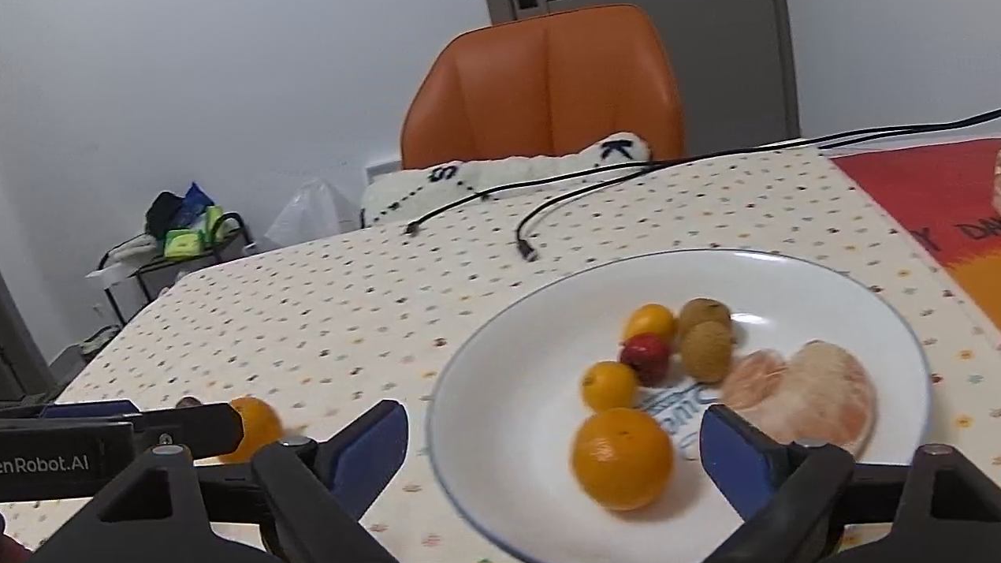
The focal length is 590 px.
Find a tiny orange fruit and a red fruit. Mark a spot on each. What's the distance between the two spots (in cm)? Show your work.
Tiny orange fruit: at (610, 385), depth ≈ 25.3 cm
Red fruit: at (646, 356), depth ≈ 26.9 cm
Offset in the image plane ≈ 2.1 cm
Depth offset = 26.9 − 25.3 = 1.6 cm
Distance = √(offset in the image plane² + depth offset²) = √(2.1² + 1.6²) = 2.6 cm
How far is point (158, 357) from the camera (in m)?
0.424
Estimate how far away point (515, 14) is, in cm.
160.7
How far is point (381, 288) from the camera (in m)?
0.454
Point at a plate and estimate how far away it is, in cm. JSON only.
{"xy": [850, 303], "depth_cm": 24.9}
